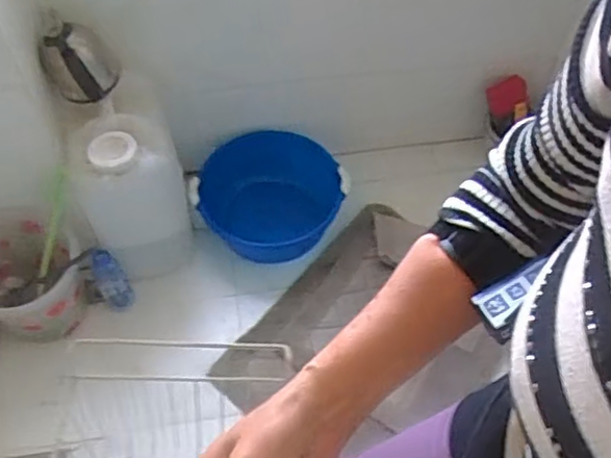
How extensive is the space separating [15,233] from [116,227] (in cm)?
24.3

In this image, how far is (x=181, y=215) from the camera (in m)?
1.466

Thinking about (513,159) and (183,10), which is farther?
(183,10)

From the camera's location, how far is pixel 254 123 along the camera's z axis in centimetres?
171.5

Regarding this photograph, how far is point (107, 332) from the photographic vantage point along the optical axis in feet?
5.001

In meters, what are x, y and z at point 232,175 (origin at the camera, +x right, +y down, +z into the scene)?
(-0.185, -0.137, 1.673)

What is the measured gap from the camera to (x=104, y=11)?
136.1 cm

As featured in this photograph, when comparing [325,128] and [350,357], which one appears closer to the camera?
[350,357]

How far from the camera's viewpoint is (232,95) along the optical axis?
1.627 metres

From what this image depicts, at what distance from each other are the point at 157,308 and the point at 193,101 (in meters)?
0.509

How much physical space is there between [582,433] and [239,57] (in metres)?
1.383

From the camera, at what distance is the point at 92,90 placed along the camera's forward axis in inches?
53.35

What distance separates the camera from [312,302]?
61.95 inches

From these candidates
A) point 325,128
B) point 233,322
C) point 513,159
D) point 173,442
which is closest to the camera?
point 513,159

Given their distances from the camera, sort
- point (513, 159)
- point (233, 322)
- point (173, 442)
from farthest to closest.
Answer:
point (233, 322) → point (173, 442) → point (513, 159)

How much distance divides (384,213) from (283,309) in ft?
1.232

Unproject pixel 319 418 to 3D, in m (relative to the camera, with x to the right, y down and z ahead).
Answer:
(0.009, 0.131, 0.452)

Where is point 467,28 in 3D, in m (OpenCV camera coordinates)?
(0.413, -0.510, 1.657)

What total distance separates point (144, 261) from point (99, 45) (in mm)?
503

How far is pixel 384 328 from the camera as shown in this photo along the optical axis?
0.458m

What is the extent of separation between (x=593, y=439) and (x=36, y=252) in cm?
144.9

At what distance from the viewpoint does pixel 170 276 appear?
159.0 cm

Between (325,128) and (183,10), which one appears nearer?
(183,10)
